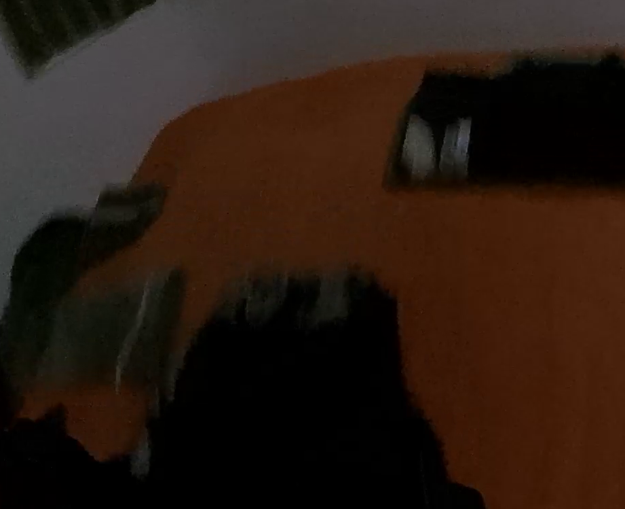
The spot at pixel x=271, y=83 is how far from the camera in centimeters?

About 118.7 cm.

i need the depth for the spot at pixel x=466, y=442
Report lengths in centimeters.

About 29.7 cm.

How far does the camera sit from the spot at pixel x=188, y=172 in centimeters?

About 93.2 cm.

Can you tell me whether the spot at pixel x=370, y=72 or the spot at pixel x=239, y=225 is closer to the camera?

The spot at pixel x=239, y=225.

Say the depth of the spot at pixel x=474, y=238. Report lengths in centimeters.

About 45.4 cm.

The spot at pixel x=588, y=374 is how far from the camera in centimeters?

About 29.1 cm.

What's the length of the vector from the spot at pixel x=474, y=238 to the spot at pixel x=239, y=225 in centimeters?

About 36.7 cm.

Distance from the spot at pixel x=188, y=172 to the spot at pixel x=466, y=442 in centimeters?

About 83.1 cm.

